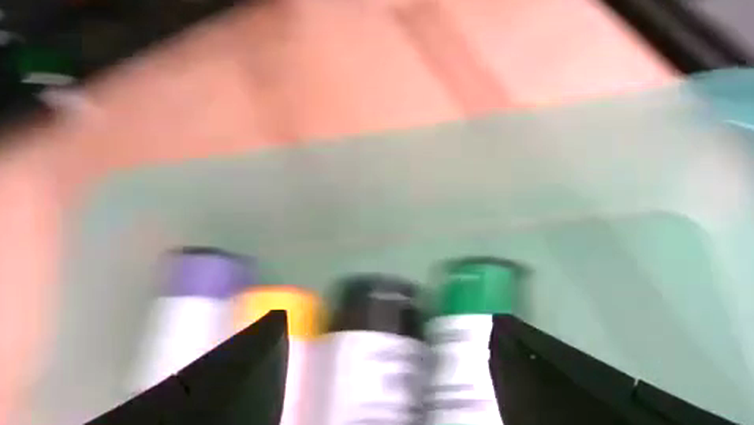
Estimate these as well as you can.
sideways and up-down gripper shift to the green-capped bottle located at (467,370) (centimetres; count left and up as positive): (-3.2, -4.0)
